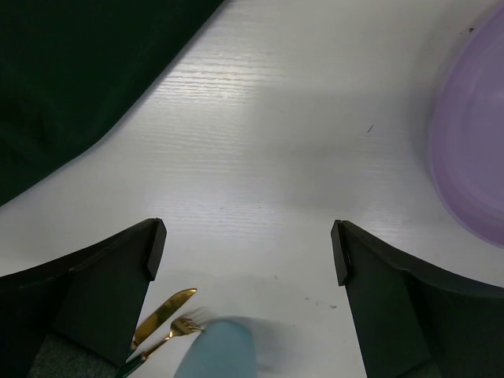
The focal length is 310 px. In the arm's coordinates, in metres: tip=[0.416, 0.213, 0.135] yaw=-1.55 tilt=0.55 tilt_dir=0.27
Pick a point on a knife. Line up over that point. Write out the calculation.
Knife: pixel (161, 316)
Going straight down, the gripper lands at: (274, 164)
Offset right in the picture ≈ -0.122 m
Offset up in the picture ≈ -0.177 m
Picture right, in the arm's axes = (cos(yaw), sin(yaw)) = (cos(-1.55), sin(-1.55)) = (0.021, -1.000)
Picture up, in the arm's axes = (-sin(yaw), cos(yaw)) = (1.000, 0.021)
Move = offset right * picture right + offset up * picture up = -0.122 * (0.021, -1.000) + (-0.177) * (1.000, 0.021) = (-0.180, 0.118) m
Goal = tip + move = (0.416, 0.213) + (-0.180, 0.118) = (0.236, 0.331) m
Length of the move = sqrt((-0.180)^2 + 0.118^2) = 0.215 m
Lined up already (within 0.02 m)? 0.215 >= 0.02, so no
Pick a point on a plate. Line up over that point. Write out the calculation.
Plate: pixel (472, 150)
Going straight down, the gripper lands at: (274, 164)
Offset right in the picture ≈ 0.151 m
Offset up in the picture ≈ 0.016 m
Picture right, in the arm's axes = (cos(yaw), sin(yaw)) = (cos(-1.55), sin(-1.55)) = (0.021, -1.000)
Picture up, in the arm's axes = (-sin(yaw), cos(yaw)) = (1.000, 0.021)
Move = offset right * picture right + offset up * picture up = 0.151 * (0.021, -1.000) + 0.016 * (1.000, 0.021) = (0.019, -0.151) m
Goal = tip + move = (0.416, 0.213) + (0.019, -0.151) = (0.435, 0.062) m
Length of the move = sqrt(0.019^2 + (-0.151)^2) = 0.152 m
Lined up already (within 0.02 m)? 0.152 >= 0.02, so no
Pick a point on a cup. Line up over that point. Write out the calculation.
Cup: pixel (216, 350)
Going straight down, the gripper lands at: (274, 164)
Offset right in the picture ≈ -0.048 m
Offset up in the picture ≈ -0.173 m
Picture right, in the arm's axes = (cos(yaw), sin(yaw)) = (cos(-1.55), sin(-1.55)) = (0.021, -1.000)
Picture up, in the arm's axes = (-sin(yaw), cos(yaw)) = (1.000, 0.021)
Move = offset right * picture right + offset up * picture up = -0.048 * (0.021, -1.000) + (-0.173) * (1.000, 0.021) = (-0.174, 0.044) m
Goal = tip + move = (0.416, 0.213) + (-0.174, 0.044) = (0.242, 0.257) m
Length of the move = sqrt((-0.174)^2 + 0.044^2) = 0.179 m
Lined up already (within 0.02 m)? 0.179 >= 0.02, so no
